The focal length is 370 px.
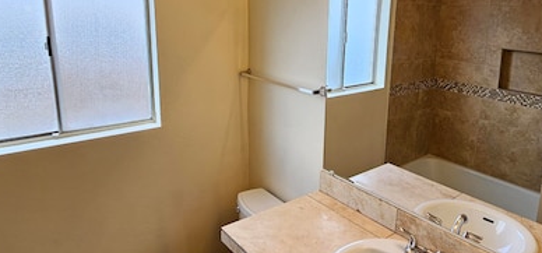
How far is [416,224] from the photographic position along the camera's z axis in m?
1.37

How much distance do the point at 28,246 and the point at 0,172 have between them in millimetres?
412

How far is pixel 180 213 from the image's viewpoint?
7.79ft

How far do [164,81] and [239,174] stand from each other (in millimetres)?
832

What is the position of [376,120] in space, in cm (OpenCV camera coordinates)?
(46, -3, 158)

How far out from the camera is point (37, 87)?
6.18ft

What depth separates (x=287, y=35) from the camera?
78.4 inches

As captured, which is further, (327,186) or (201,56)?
(201,56)

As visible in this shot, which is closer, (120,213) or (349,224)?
(349,224)

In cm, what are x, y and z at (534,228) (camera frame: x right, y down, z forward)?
(83, 32, 115)

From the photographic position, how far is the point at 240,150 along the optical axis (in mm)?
2524

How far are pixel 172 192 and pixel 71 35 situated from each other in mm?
1022

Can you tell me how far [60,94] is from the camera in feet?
6.37

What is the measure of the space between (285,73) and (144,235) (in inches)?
49.2

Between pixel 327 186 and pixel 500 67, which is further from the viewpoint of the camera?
pixel 327 186

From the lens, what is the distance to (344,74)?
1.73 metres

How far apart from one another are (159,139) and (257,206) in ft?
2.29

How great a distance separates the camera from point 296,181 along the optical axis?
6.97 ft

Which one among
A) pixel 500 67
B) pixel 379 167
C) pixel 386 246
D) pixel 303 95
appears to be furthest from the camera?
pixel 303 95

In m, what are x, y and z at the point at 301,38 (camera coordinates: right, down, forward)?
(0.16, -0.46, 1.91)

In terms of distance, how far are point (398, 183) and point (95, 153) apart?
4.99 feet

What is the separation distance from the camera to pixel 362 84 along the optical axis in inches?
65.0

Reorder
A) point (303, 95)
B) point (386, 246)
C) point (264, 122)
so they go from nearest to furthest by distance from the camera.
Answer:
1. point (386, 246)
2. point (303, 95)
3. point (264, 122)
